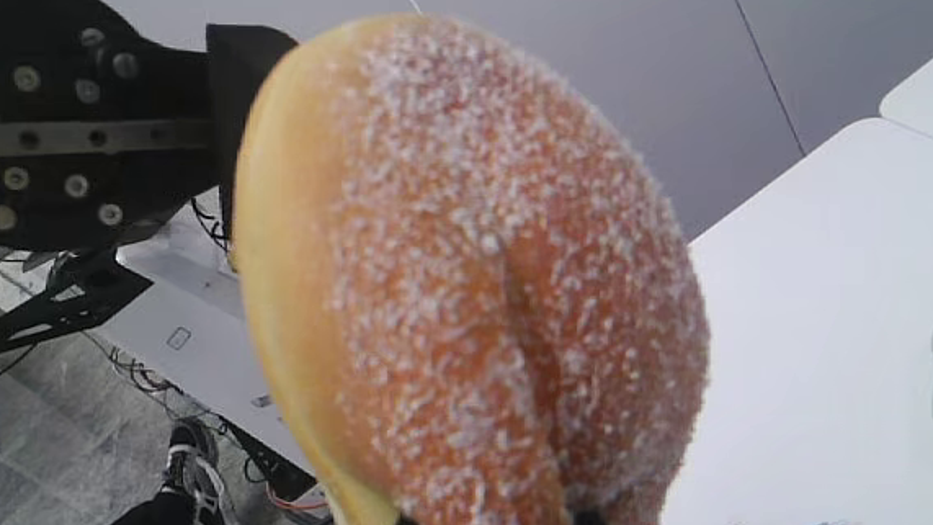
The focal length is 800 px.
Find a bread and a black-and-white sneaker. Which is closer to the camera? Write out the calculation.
Bread: at (474, 300), depth: about 9.5 cm
Black-and-white sneaker: at (191, 475), depth: about 222.9 cm
Depths: 9.5 < 222.9
Closer: bread
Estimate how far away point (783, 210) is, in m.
0.780
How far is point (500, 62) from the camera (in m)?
0.111
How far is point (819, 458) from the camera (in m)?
0.587
